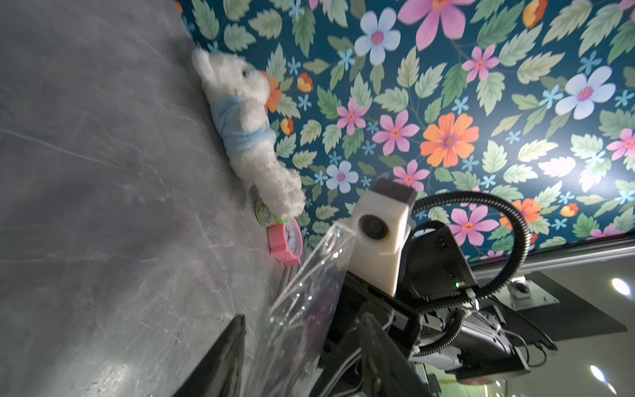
| vertical TCP jog to the white teddy bear at [234, 84] in wrist frame | 81 mm up |
| the white teddy bear at [234, 84] forward offset from fingertips along the tool axis | 350 mm |
| the white teddy bear at [234, 84] lateral side relative to the gripper | left |
